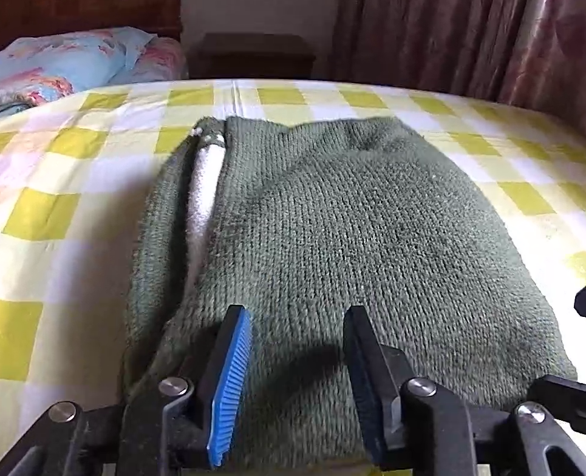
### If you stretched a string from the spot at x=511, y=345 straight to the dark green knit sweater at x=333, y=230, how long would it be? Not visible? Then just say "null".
9.4 cm

